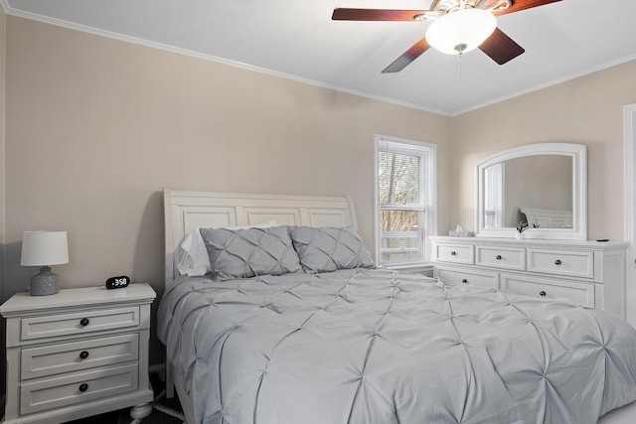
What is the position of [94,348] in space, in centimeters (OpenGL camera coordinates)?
(-125, -76, -201)

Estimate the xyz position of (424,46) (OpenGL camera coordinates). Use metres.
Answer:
(0.63, 0.98, -2.11)

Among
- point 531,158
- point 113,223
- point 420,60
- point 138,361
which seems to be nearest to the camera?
point 138,361

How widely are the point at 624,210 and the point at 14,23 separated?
15.3 feet

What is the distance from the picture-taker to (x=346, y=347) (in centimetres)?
107

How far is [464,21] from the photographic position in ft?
5.52

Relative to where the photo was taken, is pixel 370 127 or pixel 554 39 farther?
pixel 370 127

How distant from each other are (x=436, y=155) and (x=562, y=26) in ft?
6.44

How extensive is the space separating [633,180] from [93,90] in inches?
164

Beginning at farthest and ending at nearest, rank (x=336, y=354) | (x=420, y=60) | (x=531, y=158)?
(x=531, y=158)
(x=420, y=60)
(x=336, y=354)

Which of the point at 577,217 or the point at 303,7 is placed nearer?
the point at 303,7

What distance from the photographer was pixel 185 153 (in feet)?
9.29

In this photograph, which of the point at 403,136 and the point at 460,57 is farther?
the point at 403,136

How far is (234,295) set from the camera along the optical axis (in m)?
1.80

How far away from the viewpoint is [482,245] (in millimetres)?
3570

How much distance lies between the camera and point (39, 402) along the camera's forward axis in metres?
1.87

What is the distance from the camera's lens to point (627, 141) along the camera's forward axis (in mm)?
2924

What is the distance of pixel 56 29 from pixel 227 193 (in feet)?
5.15

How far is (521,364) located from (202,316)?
4.08 ft

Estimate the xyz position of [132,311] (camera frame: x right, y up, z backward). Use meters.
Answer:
(-1.09, -0.58, -2.11)

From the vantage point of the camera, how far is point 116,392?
6.70ft

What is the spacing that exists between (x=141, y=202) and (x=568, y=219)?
366cm

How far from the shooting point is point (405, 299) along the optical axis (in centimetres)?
175
